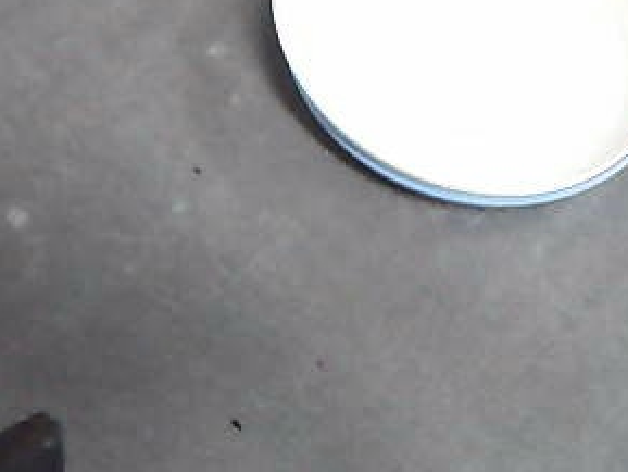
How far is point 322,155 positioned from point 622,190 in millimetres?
149

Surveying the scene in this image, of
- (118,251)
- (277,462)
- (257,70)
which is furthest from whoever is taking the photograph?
(257,70)

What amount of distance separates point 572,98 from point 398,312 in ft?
0.468

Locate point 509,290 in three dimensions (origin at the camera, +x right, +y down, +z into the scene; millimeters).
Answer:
(90, 25, 449)

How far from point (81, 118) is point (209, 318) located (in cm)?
11.9

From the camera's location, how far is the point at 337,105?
0.467m

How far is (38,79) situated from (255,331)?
0.165 m

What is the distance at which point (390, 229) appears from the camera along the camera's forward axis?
461 mm

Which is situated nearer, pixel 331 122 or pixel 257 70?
pixel 331 122

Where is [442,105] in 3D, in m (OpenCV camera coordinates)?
(0.062, -0.064, 0.477)

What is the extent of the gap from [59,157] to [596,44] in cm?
27.0

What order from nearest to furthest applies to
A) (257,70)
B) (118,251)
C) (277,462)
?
(277,462)
(118,251)
(257,70)

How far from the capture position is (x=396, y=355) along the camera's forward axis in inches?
17.08

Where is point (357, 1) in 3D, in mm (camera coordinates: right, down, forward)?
(22, -120, 498)

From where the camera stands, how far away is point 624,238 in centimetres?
46.3

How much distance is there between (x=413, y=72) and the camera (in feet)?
1.589

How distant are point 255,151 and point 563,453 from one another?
0.652 feet

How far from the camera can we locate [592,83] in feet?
1.588

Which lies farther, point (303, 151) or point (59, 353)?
point (303, 151)

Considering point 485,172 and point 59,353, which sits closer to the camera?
point 59,353

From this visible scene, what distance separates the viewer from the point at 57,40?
498 mm

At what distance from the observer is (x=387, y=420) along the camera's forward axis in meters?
0.422

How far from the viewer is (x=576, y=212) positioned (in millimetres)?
469
